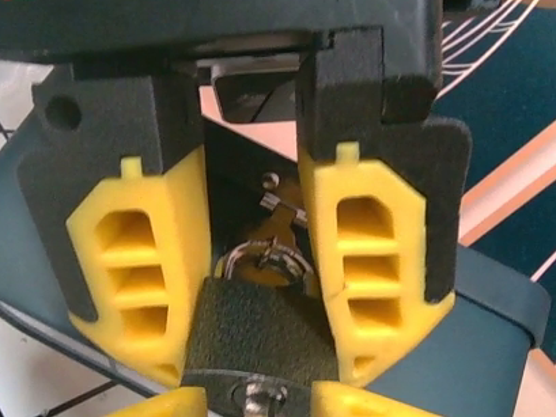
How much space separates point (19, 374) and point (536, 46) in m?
0.518

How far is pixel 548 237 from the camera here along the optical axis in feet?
1.740

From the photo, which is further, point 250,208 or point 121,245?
point 250,208

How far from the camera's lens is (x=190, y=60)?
0.327 ft

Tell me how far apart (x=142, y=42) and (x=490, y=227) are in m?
0.529

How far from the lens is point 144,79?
84mm

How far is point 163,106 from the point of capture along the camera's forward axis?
0.089 meters

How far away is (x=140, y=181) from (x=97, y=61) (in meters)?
0.020

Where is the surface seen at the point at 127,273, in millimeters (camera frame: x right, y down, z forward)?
(-30, 13, 104)

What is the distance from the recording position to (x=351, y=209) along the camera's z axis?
0.103 metres

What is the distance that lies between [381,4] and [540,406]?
56.8cm

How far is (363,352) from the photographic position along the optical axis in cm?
11.2

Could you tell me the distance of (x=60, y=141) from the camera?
87mm

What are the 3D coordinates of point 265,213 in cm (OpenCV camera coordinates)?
(-0.3, 0.1, 13.7)

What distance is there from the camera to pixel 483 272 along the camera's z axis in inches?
6.19

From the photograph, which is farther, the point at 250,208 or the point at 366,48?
the point at 250,208

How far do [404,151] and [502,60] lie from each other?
51.2 cm

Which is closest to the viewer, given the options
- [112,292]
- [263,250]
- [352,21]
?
[352,21]

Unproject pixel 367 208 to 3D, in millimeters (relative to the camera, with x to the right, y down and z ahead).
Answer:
(17, 0, 104)

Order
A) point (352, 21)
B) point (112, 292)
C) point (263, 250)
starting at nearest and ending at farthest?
point (352, 21)
point (112, 292)
point (263, 250)

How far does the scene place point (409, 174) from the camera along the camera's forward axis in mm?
91

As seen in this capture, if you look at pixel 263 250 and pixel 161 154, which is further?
pixel 263 250

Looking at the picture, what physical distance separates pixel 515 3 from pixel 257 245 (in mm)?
510
